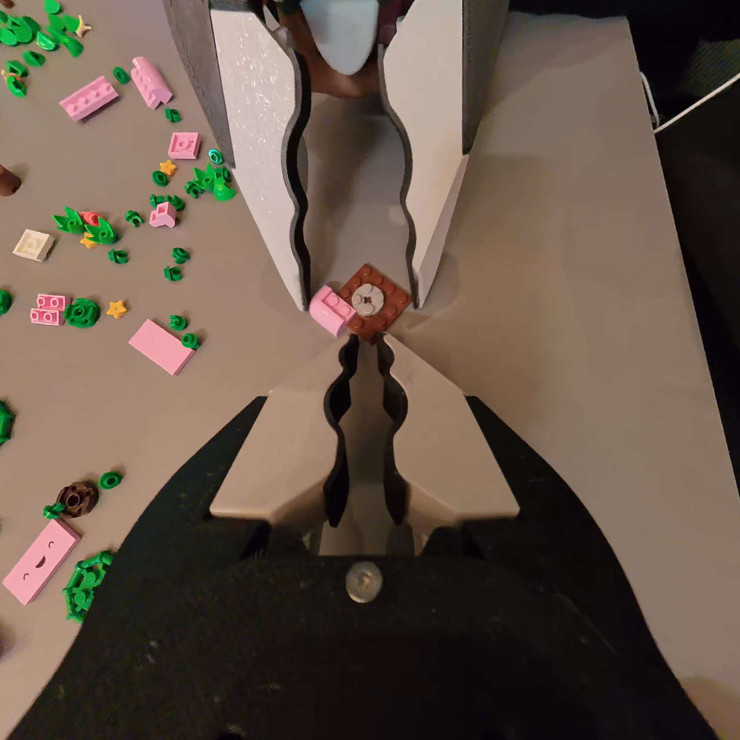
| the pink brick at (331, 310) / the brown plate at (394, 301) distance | 1.3 inches |
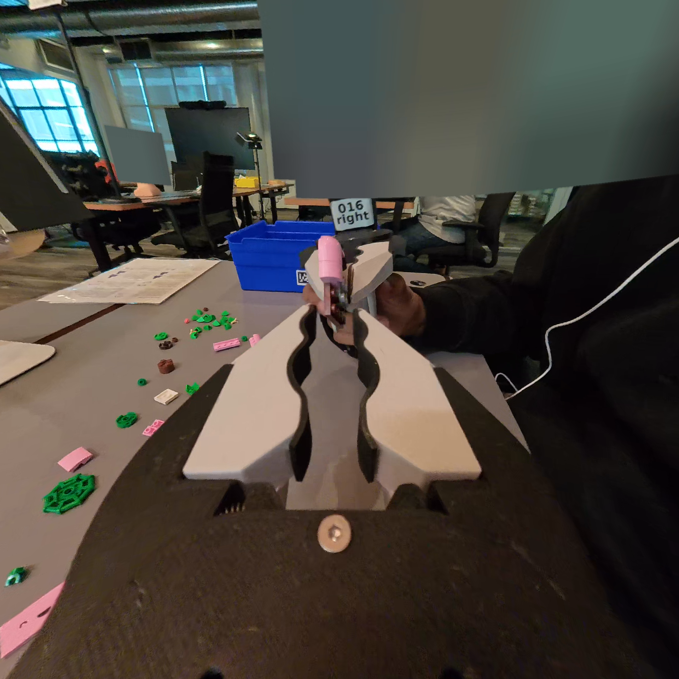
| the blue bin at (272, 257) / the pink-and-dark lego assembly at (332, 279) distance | 16.1 inches |
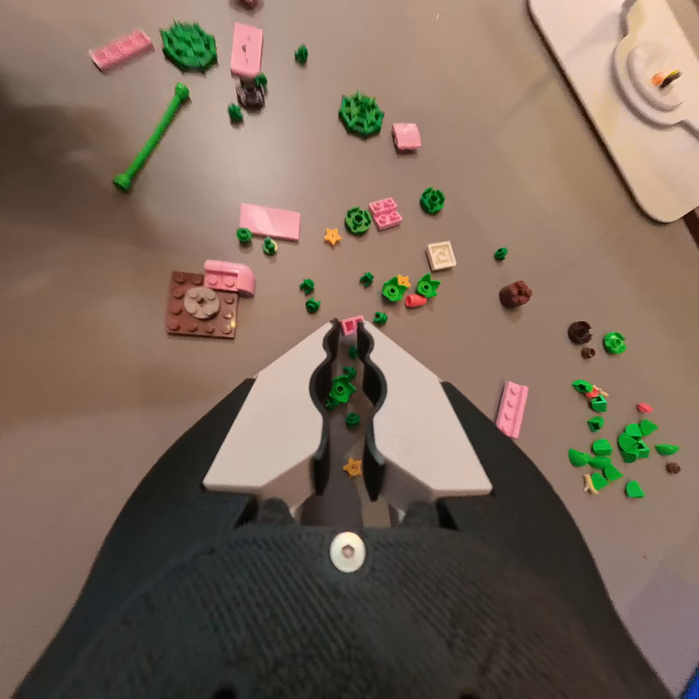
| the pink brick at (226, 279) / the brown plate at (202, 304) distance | 0.7 inches |
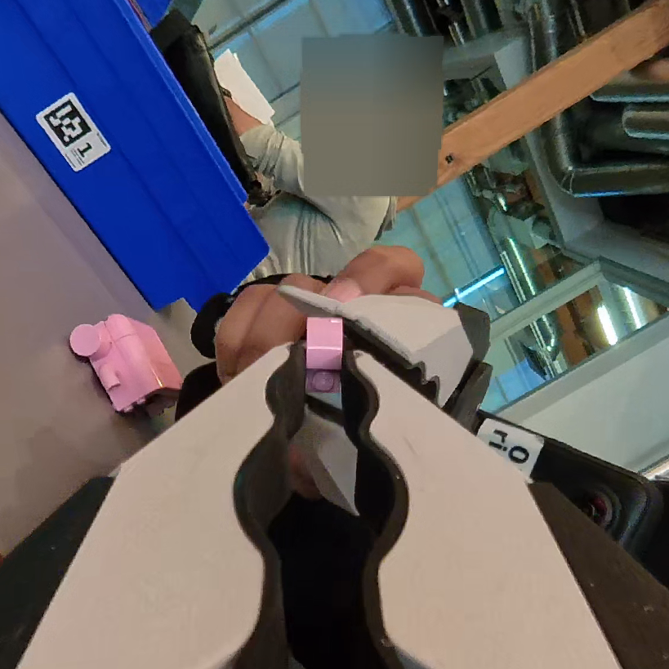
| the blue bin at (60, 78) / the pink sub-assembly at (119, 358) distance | 8.6 inches |
